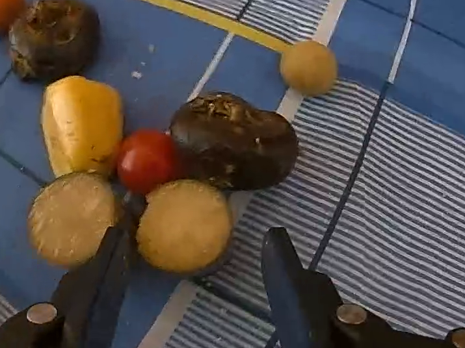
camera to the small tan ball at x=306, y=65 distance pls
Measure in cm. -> approx. 16.0 centimetres
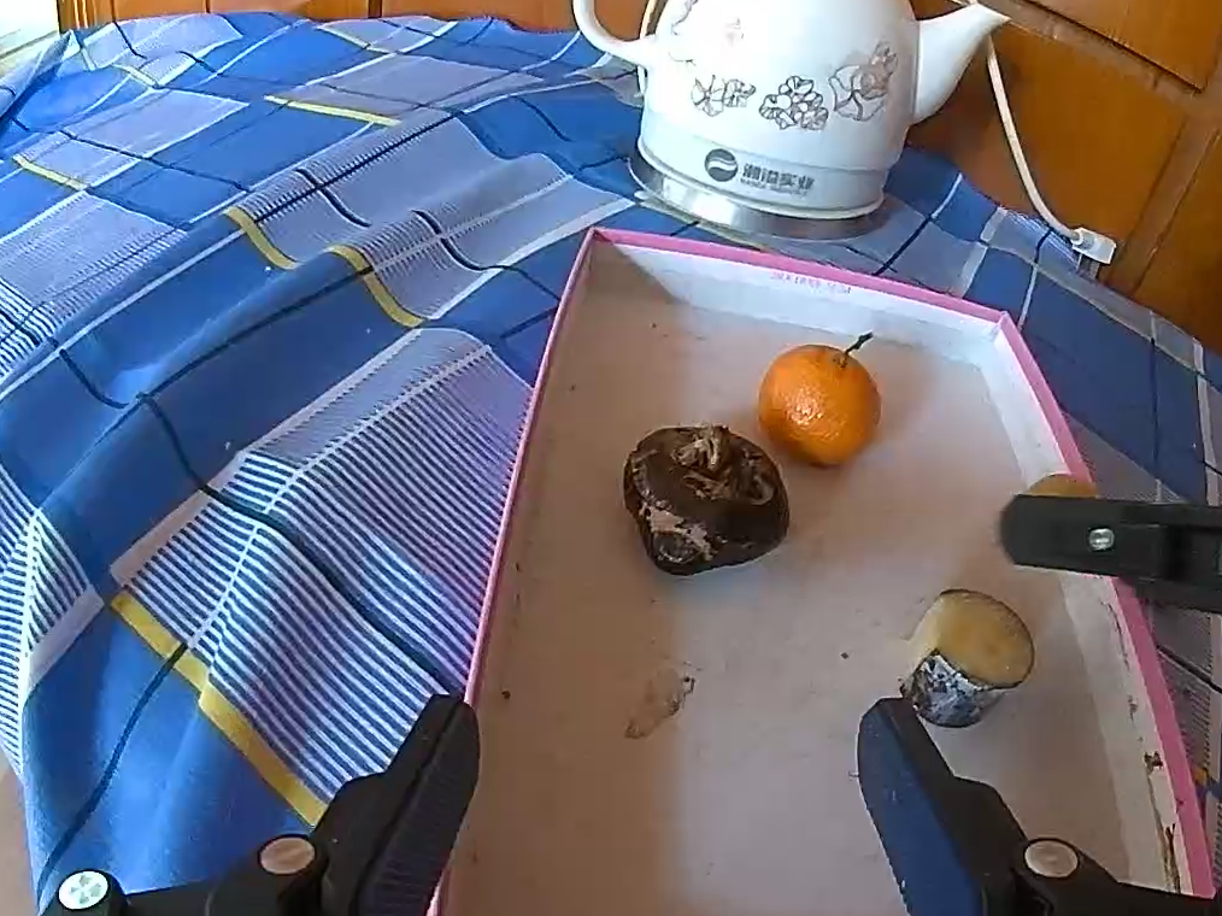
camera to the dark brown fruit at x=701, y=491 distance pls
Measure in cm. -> approx. 20.3 centimetres
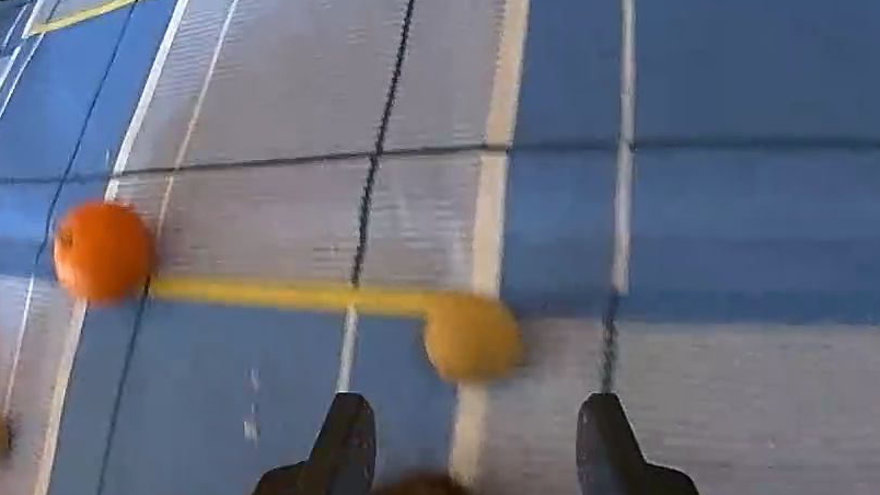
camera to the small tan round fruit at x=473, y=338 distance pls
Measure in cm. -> approx. 16.6 centimetres
